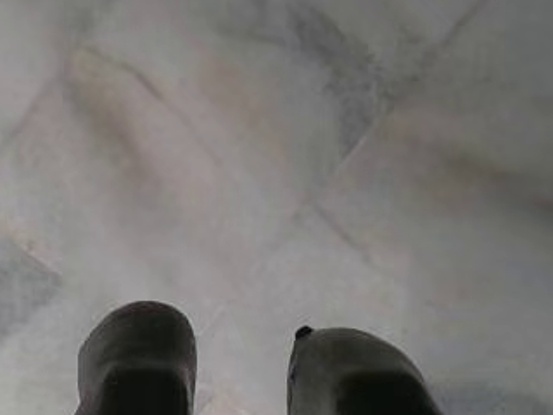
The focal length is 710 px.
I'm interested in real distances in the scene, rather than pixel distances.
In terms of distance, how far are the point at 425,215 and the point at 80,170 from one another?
32.8 cm

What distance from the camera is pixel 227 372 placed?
64.9 cm

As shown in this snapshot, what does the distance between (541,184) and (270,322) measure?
274 millimetres

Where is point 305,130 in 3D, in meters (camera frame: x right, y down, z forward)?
(0.025, -0.071, 0.685)

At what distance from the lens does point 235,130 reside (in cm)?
68.4

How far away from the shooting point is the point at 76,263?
66.4cm

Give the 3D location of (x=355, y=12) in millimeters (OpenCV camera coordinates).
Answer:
(72, -183, 705)

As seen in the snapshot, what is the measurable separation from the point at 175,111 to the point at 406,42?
0.742ft

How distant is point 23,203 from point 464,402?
452 millimetres

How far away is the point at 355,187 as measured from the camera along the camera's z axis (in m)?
0.68

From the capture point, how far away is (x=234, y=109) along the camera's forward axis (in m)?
0.69

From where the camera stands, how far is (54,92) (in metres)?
0.69

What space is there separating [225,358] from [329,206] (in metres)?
0.17

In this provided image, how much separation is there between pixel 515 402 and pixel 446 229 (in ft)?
0.54

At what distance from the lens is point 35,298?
659 mm

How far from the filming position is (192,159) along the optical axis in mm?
679

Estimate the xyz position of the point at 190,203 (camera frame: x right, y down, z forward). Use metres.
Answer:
(-0.082, -0.004, 0.673)

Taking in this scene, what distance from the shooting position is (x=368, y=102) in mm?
690
